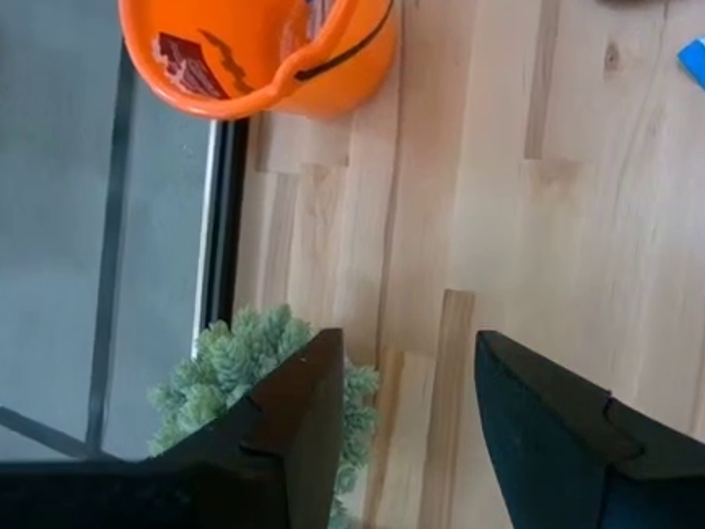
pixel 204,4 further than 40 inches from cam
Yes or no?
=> no
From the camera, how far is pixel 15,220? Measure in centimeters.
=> 190 centimeters
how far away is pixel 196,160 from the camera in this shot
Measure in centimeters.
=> 154 centimeters
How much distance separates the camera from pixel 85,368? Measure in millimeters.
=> 1763 millimeters
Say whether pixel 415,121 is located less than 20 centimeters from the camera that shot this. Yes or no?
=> no
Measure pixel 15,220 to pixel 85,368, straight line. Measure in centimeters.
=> 61 centimeters
